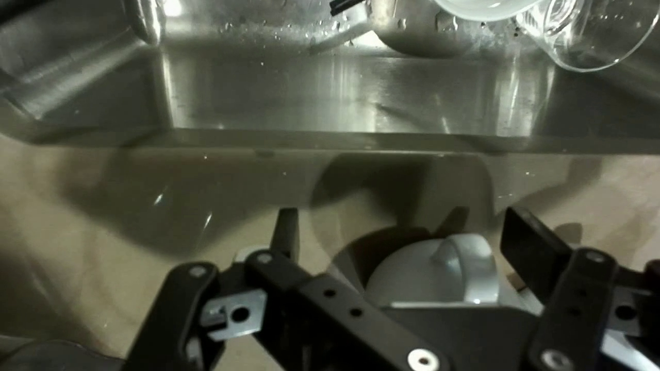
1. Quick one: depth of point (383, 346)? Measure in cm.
7.2 cm.
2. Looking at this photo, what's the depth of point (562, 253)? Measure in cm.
I'd say 12.4 cm.
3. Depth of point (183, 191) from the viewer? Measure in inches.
7.3 in or so.
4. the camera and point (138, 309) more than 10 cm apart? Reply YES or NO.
YES
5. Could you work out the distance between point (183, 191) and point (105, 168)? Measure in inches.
roughly 1.4 in
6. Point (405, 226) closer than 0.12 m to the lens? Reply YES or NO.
NO
